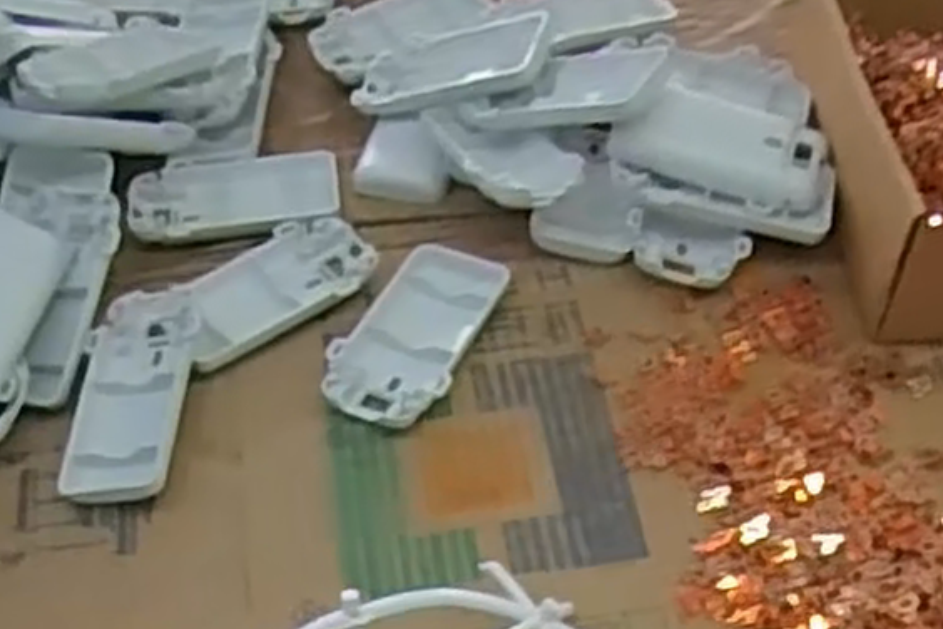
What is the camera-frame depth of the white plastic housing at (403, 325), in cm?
55.7
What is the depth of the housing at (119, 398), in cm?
54.0
